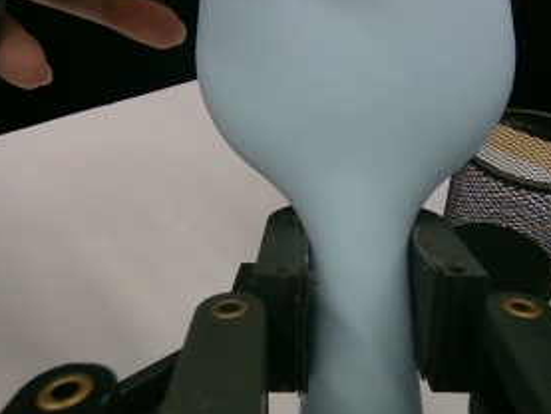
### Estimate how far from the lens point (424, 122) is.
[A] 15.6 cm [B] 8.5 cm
B

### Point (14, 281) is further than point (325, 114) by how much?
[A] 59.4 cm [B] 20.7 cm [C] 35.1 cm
B

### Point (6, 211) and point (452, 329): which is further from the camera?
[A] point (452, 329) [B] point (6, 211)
B

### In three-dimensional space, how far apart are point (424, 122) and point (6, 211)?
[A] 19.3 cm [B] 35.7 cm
B

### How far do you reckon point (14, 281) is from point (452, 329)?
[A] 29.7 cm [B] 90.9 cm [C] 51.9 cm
A

